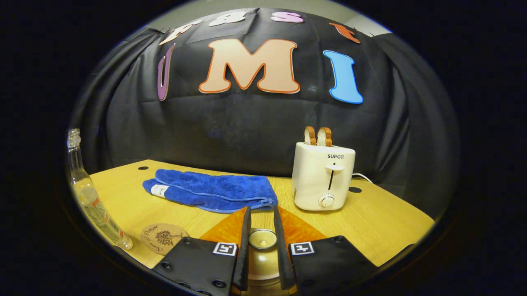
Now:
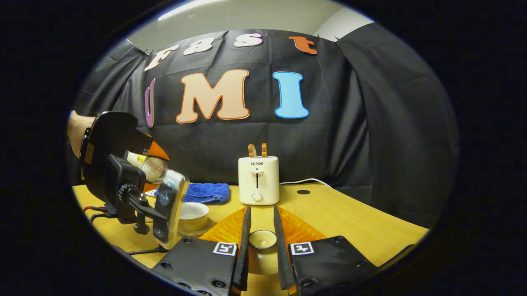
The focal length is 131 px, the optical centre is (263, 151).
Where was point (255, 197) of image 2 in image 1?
[325, 202]
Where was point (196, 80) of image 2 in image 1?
[228, 45]
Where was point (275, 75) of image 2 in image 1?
[326, 53]
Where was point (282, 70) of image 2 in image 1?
[332, 50]
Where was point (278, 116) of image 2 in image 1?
[332, 97]
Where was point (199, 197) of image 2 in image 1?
[236, 201]
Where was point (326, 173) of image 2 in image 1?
[372, 168]
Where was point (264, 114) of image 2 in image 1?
[317, 93]
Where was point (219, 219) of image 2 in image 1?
hidden
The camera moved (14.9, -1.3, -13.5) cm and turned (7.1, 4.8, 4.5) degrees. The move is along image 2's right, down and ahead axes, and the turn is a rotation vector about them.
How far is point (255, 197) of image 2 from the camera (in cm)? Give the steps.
In image 1: (325, 202)
Lens distortion: too large to triangulate
Estimated depth ≈ 37.5 cm
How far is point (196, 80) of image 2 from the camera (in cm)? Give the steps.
In image 1: (228, 45)
Lens distortion: too large to triangulate
Estimated depth ≈ 55.3 cm
